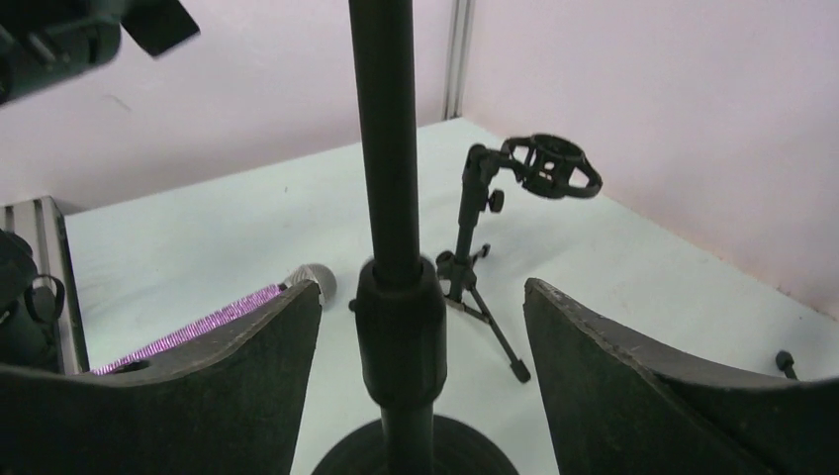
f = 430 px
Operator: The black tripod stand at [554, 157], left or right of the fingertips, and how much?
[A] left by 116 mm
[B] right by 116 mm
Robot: [B]
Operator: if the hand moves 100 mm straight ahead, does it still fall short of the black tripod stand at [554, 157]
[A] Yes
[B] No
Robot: [A]
